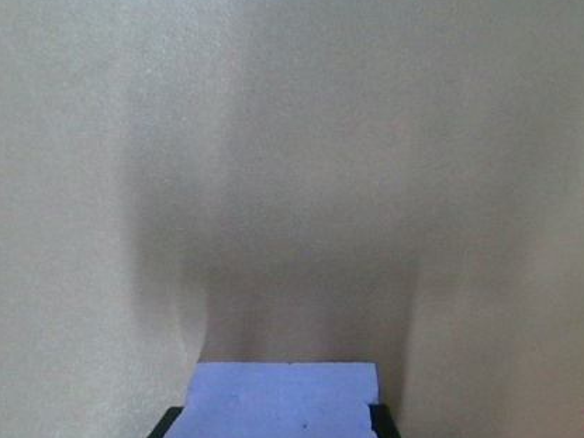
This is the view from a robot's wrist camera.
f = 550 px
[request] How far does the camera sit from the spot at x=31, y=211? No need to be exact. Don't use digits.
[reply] seventeen centimetres
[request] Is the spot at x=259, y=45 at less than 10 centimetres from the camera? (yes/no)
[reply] no
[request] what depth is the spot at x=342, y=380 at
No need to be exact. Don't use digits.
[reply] seventeen centimetres
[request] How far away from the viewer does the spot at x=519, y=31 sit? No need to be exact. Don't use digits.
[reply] seventeen centimetres
